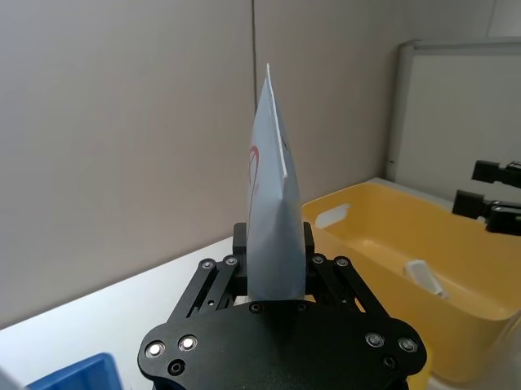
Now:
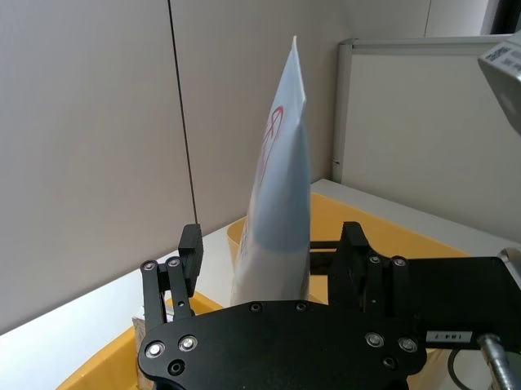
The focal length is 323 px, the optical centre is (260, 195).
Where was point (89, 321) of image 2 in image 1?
[169, 286]
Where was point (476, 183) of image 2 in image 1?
out of view
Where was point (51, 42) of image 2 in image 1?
[159, 41]
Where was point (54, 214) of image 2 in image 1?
[146, 189]
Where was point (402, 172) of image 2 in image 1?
[460, 172]
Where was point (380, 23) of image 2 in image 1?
[442, 24]
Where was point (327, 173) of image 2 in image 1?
[381, 171]
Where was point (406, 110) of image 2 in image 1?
[468, 109]
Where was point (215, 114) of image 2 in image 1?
[283, 108]
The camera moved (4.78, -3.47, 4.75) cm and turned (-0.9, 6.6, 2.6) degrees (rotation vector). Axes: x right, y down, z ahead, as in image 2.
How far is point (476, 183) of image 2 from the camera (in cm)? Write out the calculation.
Same point in image 1: out of view, so can't triangulate
Depth ~ 69.7 cm
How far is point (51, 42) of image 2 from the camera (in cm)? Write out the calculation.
Same point in image 1: (159, 41)
Lens distortion: small
Without the rotation = (159, 41) rotated by (0.9, -6.6, -2.6) degrees = (108, 33)
Shift in x = 108 - 51 = 57 px
Pixels from centre = 108 - 260 = -152 px
Depth = (focal length * move right - pixels from centre * move ahead) / shift = (323 * 4.78 - (-152) * 4.75) / 57 = (1543.94 - (-722)) / 57 = 2265.94 / 57 = 39.8 cm
